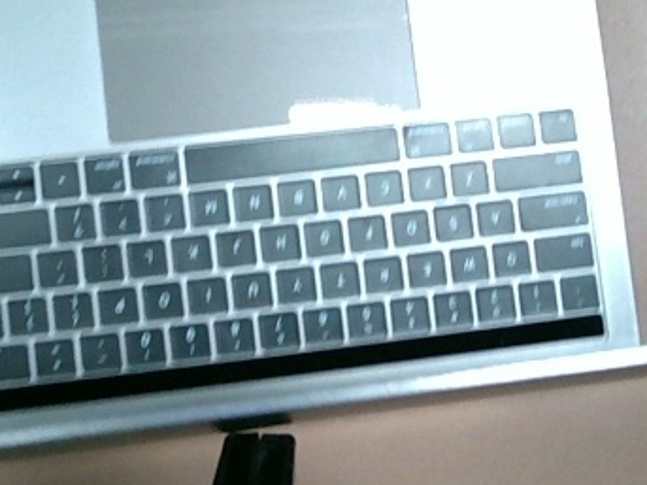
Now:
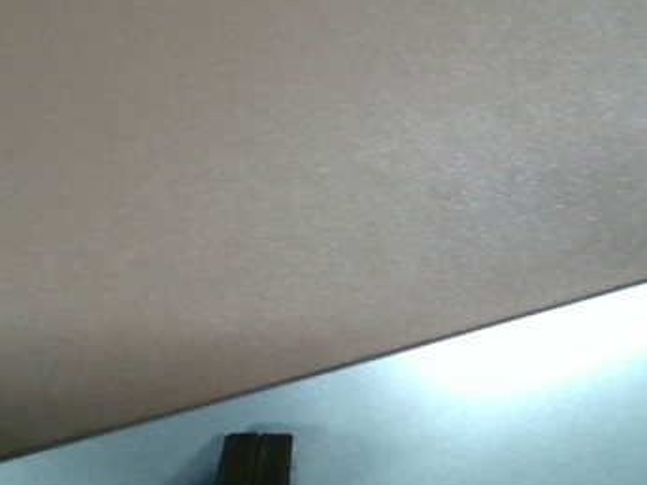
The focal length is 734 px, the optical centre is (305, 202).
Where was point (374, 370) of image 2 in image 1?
out of view
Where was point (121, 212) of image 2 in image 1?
out of view
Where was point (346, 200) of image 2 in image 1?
out of view
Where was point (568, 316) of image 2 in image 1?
out of view
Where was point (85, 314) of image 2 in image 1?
out of view
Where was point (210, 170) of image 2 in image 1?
out of view
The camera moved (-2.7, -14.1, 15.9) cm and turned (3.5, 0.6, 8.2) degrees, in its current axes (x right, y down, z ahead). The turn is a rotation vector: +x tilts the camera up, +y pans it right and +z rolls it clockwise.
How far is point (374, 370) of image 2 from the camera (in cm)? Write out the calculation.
Same point in image 1: out of view, so can't triangulate
Depth ≈ 17.0 cm
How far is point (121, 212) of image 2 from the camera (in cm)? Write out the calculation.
Same point in image 1: out of view, so can't triangulate
Depth ≈ 17.4 cm
